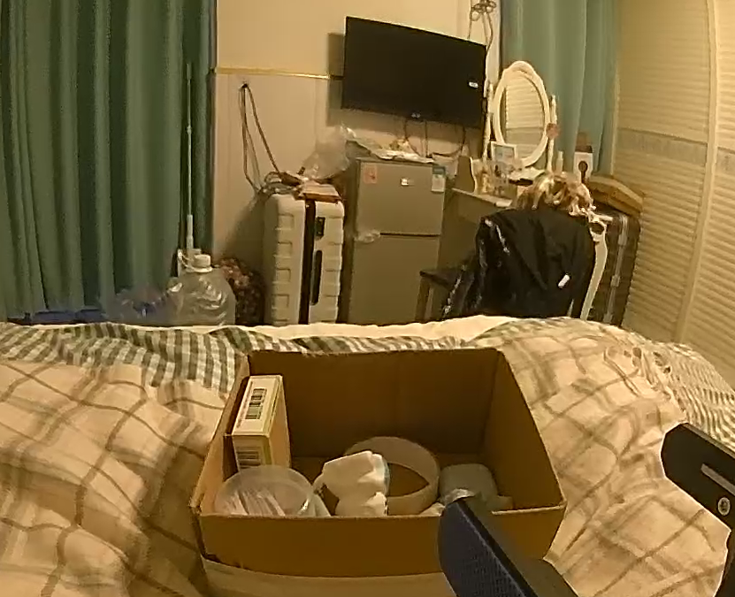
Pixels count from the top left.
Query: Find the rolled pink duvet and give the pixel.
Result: not in this picture
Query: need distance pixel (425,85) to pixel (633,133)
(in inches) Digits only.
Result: 45.0
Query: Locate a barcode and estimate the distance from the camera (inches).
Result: (257,403), 13.1 inches
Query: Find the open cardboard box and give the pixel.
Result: (376,539)
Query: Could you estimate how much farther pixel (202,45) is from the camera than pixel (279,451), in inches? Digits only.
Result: 60.1
